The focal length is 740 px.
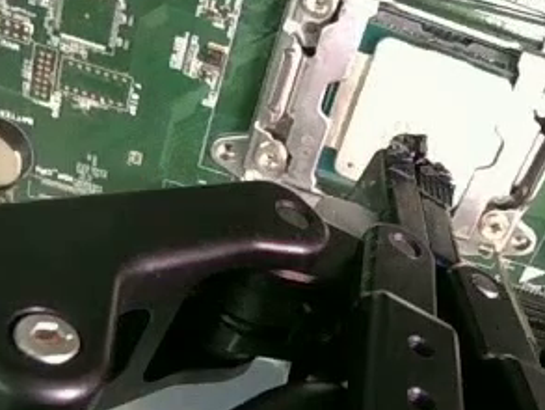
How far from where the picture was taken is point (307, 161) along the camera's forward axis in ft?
0.689

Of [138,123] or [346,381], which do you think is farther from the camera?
[138,123]

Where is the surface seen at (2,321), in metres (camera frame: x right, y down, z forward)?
(-0.025, 0.011, 0.072)

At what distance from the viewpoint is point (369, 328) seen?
0.301ft

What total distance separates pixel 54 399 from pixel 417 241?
71 millimetres

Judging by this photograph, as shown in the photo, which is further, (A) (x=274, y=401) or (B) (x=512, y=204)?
(B) (x=512, y=204)

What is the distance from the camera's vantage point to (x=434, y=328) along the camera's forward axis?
3.81 inches

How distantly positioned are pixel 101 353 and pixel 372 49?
140mm

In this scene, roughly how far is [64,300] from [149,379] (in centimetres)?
2.8

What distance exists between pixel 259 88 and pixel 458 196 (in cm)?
6.4

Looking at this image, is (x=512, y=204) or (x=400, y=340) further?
(x=512, y=204)

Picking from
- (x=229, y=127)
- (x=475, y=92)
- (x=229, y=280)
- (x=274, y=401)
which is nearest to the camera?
(x=274, y=401)

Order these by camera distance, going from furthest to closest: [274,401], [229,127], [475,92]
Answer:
[229,127] > [475,92] > [274,401]

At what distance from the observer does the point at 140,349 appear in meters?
0.097

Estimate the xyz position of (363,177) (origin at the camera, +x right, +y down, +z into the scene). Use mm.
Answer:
(20, -6, 159)

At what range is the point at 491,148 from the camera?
0.659 ft

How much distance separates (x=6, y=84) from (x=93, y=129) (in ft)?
0.087

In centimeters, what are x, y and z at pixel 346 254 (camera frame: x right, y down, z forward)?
(1.2, 0.8, 11.9)

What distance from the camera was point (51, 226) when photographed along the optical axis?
0.087m

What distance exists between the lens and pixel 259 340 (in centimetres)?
10.9

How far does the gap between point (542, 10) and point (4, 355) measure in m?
0.166

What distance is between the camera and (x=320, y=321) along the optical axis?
0.370ft

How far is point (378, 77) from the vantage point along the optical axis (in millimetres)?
196
